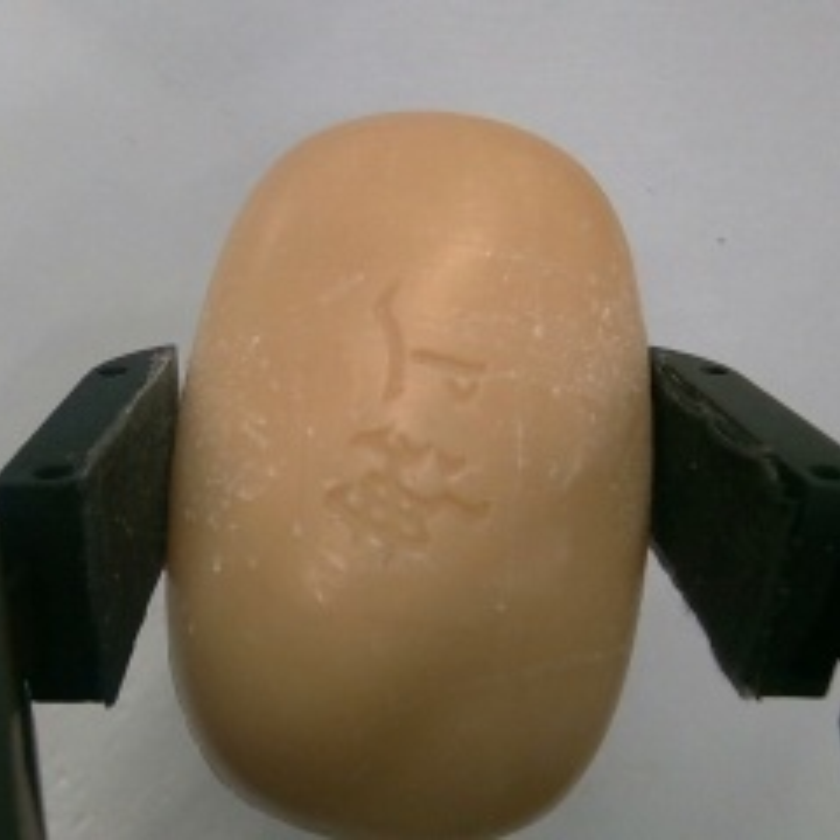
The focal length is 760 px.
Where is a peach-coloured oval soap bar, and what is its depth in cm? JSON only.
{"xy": [411, 481], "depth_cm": 7.9}
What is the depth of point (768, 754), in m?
0.154
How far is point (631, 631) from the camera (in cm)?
9.0
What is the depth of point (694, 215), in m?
0.184
